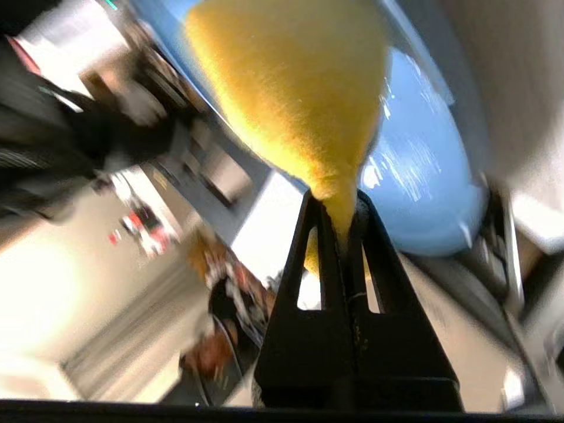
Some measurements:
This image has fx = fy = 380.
camera range to the spot at pixel column 201, row 192 - 44.0 cm
the spot at pixel column 4, row 299 depth (from camera) - 319.4 cm
closer: the spot at pixel column 178, row 311 or the spot at pixel column 267, row 191 - The spot at pixel column 267, row 191
the spot at pixel column 98, row 343 range from camera - 379.9 cm
viewer distance to the spot at pixel column 520, row 391 - 30.7 cm
viewer distance to the spot at pixel column 562, row 401 - 29.8 cm
line length the spot at pixel column 98, row 343 to the spot at pixel column 178, row 311 - 85.0 cm
